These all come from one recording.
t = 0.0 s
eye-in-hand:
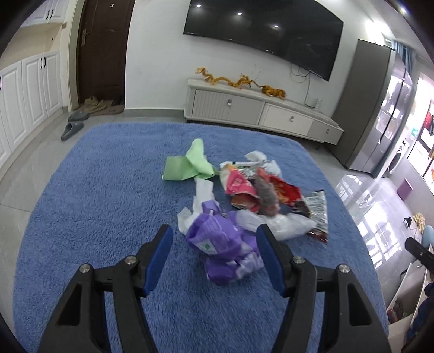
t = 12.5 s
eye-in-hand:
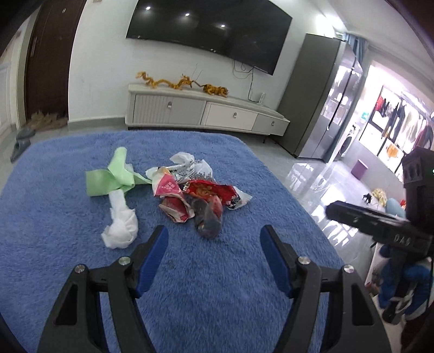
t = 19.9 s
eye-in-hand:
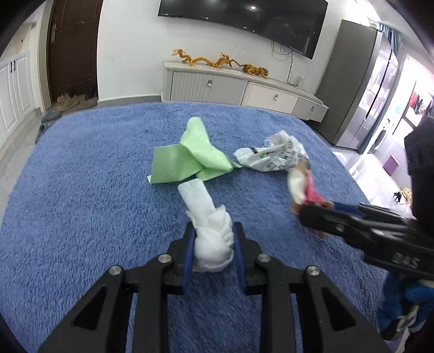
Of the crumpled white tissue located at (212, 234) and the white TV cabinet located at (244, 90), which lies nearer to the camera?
the crumpled white tissue
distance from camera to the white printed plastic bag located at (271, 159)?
0.182 metres
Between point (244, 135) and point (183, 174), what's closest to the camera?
point (183, 174)
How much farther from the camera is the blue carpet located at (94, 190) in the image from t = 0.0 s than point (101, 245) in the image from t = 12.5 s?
0.056 metres
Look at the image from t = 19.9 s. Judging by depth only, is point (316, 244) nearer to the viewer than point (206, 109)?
yes
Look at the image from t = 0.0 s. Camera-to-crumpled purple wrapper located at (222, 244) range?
0.125 metres
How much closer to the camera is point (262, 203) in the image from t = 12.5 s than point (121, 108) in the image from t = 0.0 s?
1.230 metres
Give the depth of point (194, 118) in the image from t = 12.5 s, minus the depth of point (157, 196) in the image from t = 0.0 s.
1.123 metres
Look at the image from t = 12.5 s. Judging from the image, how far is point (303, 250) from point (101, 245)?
0.278 metres
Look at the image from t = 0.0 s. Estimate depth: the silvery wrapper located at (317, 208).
0.206 metres
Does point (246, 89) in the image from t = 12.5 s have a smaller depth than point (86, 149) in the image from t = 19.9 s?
no
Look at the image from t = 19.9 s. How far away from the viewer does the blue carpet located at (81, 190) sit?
0.130 metres
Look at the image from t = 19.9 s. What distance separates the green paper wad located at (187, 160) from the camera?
0.144 metres
